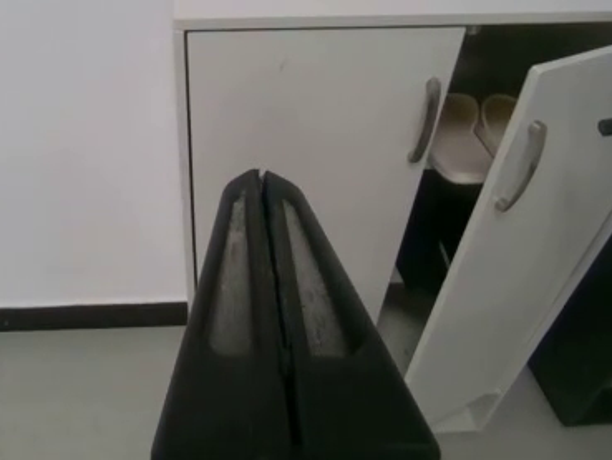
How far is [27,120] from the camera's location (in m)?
0.72

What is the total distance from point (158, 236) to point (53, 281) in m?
0.23

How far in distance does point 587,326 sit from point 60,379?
2.935 feet

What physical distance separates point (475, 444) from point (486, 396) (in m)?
0.13

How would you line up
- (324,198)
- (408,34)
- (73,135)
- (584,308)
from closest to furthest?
(408,34) < (324,198) < (73,135) < (584,308)

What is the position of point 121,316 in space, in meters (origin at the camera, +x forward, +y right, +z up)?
(1.032, -0.363, -0.170)

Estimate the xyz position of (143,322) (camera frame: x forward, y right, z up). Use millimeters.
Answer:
(1052, -325, -185)

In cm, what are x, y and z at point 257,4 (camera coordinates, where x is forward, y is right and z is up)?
(43.9, -4.1, 18.4)

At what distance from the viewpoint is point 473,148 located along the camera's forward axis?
2.189 feet

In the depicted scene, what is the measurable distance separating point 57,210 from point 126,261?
0.16 m

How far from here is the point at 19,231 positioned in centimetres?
85.6

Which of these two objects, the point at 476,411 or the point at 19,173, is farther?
the point at 476,411

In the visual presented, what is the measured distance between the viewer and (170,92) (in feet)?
2.36

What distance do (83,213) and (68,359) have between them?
317 mm

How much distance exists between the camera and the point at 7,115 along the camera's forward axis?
2.341ft

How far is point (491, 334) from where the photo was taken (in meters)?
0.74

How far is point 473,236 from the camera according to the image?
1.752ft

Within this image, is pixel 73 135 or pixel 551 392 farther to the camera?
pixel 551 392

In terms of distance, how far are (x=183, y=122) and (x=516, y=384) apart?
892 mm

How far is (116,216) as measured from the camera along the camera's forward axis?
34.30 inches

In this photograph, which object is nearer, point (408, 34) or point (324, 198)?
point (408, 34)

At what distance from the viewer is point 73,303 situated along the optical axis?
0.99 metres

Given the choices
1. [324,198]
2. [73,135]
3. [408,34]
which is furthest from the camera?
[73,135]
